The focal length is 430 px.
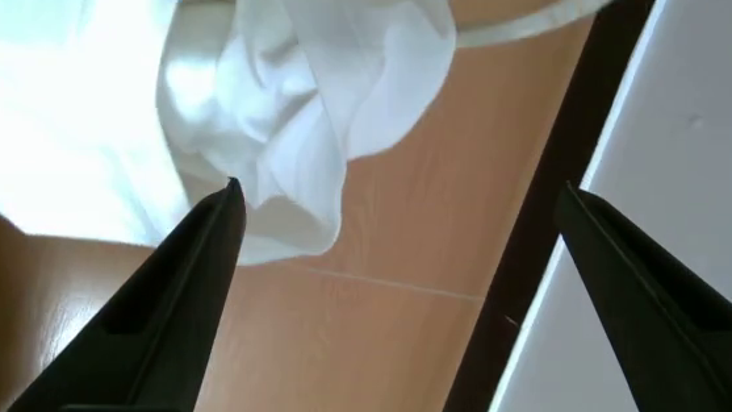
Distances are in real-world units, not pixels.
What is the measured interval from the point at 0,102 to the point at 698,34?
0.725 m

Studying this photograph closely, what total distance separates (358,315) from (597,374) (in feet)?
1.113

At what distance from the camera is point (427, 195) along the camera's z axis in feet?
2.125

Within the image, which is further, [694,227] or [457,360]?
[457,360]

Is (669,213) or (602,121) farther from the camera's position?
(602,121)

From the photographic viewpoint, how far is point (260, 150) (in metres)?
0.222

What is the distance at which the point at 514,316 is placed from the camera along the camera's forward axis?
27.67 inches

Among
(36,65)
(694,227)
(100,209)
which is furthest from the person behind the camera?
(694,227)

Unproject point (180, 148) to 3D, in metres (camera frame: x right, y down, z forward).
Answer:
(-0.091, -0.028, 0.213)

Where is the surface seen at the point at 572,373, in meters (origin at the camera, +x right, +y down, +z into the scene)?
(0.295, 0.238, 0.602)

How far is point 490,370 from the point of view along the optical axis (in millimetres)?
712

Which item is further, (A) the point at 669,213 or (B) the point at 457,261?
(B) the point at 457,261

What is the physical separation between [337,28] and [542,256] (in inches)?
24.04

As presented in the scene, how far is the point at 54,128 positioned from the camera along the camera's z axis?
0.188 metres

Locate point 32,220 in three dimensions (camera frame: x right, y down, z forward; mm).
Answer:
(-189, 8, 242)

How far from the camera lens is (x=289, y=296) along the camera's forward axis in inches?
23.36

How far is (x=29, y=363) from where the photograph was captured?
0.477 m

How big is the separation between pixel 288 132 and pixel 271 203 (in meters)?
0.053

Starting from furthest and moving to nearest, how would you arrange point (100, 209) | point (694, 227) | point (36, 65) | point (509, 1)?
point (509, 1), point (694, 227), point (100, 209), point (36, 65)

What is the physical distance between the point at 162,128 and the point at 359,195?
0.414 meters

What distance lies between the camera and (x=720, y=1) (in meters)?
0.548

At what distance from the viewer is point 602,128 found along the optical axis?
2.143 ft

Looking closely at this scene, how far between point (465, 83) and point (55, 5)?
1.800 feet
